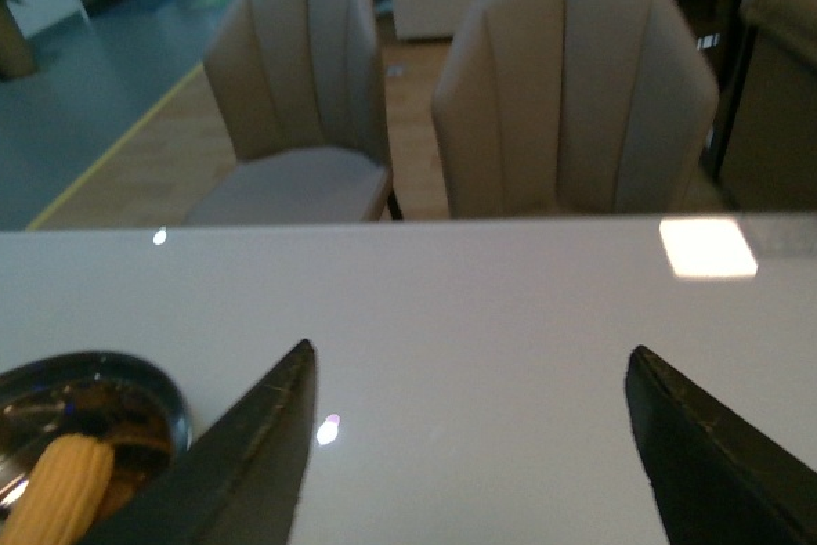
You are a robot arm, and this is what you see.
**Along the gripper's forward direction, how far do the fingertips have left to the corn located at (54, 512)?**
15.9 cm

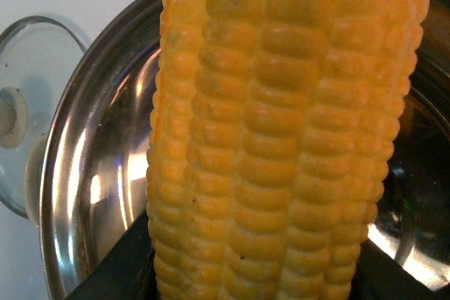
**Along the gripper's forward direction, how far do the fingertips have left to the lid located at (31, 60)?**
30.1 cm

